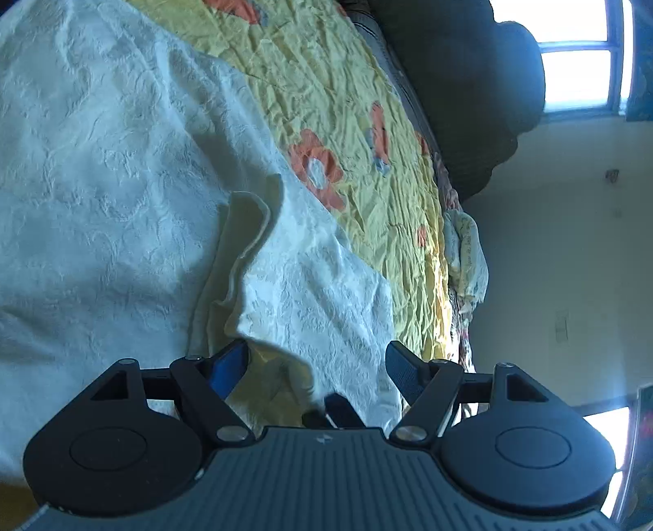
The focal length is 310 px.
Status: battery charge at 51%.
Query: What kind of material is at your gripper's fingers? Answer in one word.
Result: Fabric
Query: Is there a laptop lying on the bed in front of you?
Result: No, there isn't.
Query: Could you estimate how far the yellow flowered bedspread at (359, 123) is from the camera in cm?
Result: 42.0 centimetres
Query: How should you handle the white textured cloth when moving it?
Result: Pinch an edge and pull gently.
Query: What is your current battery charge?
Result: 51%
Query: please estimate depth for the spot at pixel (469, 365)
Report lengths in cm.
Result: 116.4 centimetres
